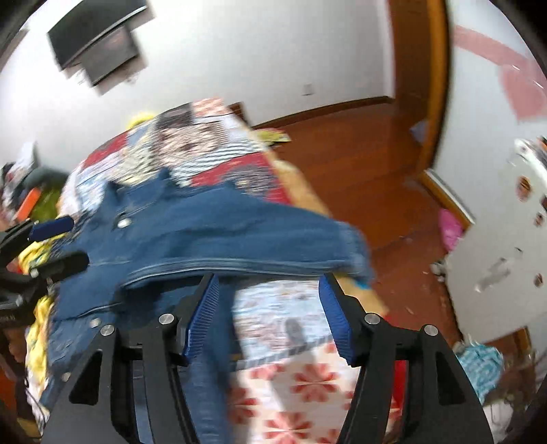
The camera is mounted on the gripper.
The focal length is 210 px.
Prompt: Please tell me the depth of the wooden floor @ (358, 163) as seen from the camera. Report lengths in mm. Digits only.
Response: 1112

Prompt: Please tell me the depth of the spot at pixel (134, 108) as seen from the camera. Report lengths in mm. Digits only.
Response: 1069

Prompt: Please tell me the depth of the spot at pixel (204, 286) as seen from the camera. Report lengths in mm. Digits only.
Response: 99

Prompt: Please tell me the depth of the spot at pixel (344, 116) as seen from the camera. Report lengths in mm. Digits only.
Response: 1477

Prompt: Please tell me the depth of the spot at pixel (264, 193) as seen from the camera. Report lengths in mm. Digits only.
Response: 322

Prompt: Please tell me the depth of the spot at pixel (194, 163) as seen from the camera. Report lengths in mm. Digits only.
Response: 481

